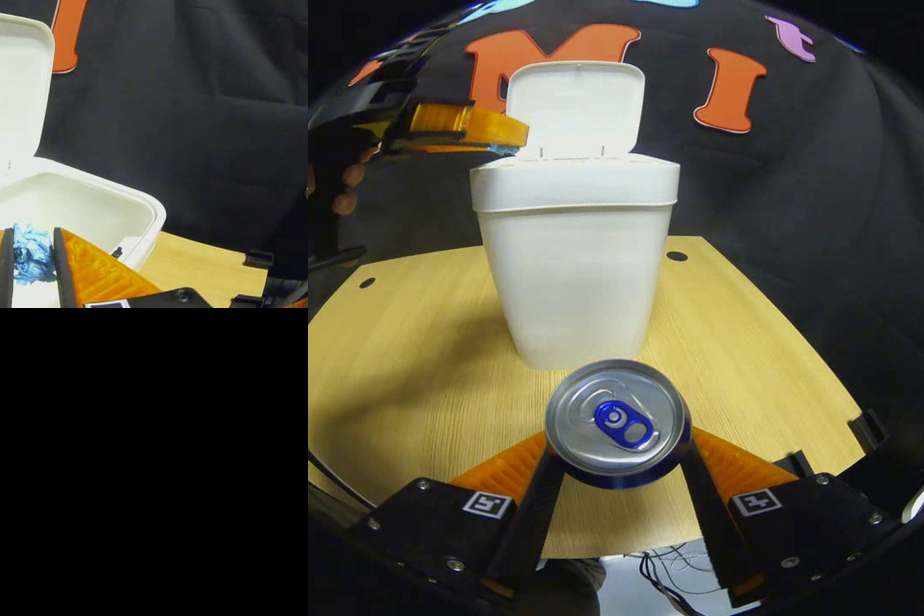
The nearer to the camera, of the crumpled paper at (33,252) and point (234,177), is the crumpled paper at (33,252).
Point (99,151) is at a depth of 33.2 in.
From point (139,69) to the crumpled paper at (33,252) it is 29.8 in.
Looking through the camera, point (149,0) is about 28.7 in away.
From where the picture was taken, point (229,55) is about 29.1 in away.
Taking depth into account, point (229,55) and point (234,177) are 16.5 in apart.
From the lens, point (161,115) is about 32.9 in away.
